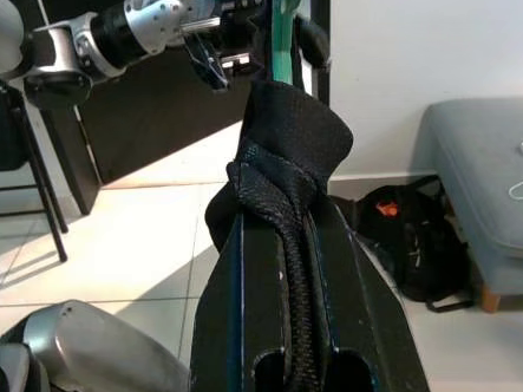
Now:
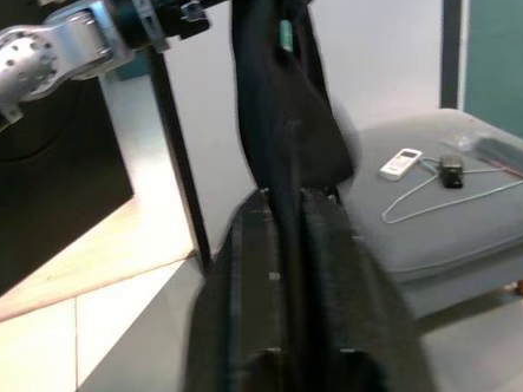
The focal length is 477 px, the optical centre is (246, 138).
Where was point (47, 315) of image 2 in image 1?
[179, 193]
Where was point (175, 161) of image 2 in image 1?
[317, 85]
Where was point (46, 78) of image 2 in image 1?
moved
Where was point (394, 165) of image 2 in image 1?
out of view
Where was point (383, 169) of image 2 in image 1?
out of view
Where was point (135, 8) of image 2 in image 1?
moved
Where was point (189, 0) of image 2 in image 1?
moved
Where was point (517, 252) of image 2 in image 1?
out of view
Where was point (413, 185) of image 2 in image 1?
out of view
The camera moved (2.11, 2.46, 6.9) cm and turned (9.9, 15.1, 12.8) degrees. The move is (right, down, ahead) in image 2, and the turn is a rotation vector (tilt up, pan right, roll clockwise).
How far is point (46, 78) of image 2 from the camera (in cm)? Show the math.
In image 1: it moved, so can't triangulate
Depth by eye ≈ 35.3 cm
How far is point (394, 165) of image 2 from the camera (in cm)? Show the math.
In image 1: out of view, so can't triangulate
Depth by eye ≈ 97.6 cm
